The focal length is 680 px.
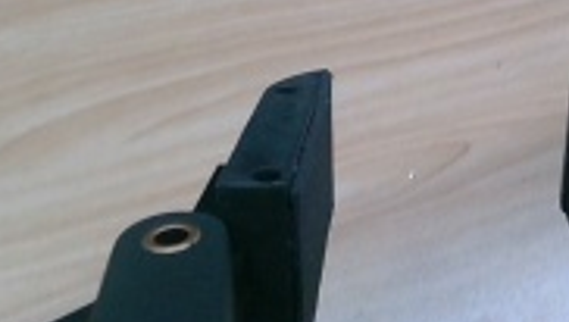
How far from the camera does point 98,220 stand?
22.3 cm

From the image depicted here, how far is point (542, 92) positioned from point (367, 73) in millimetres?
67

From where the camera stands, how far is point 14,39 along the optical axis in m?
0.283

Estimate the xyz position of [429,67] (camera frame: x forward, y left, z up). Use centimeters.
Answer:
(25.7, -5.7, 3.6)

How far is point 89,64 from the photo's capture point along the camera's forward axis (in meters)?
0.270

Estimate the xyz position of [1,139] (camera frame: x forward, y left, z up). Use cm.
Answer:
(24.9, 9.5, 0.8)

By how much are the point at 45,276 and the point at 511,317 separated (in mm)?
135

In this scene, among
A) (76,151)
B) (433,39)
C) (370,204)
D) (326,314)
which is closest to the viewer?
(326,314)

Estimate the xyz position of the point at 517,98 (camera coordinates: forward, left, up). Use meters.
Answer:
(0.243, -0.087, 0.023)

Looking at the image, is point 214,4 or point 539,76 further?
point 214,4

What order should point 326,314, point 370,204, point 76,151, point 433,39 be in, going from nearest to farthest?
point 326,314 → point 370,204 → point 76,151 → point 433,39

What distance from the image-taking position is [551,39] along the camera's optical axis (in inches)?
10.36

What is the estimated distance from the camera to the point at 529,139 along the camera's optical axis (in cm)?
23.1

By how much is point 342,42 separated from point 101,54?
9.4cm

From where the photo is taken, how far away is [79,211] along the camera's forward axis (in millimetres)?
226

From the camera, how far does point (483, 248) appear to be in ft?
0.673

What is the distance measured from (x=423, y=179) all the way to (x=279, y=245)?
0.503 ft

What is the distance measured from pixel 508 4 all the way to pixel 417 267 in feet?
0.448

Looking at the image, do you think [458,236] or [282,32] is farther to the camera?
[282,32]

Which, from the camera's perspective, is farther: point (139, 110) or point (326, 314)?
point (139, 110)

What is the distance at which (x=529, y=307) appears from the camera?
19.2 cm

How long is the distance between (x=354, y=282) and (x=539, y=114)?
96mm

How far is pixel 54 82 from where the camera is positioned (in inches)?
10.42
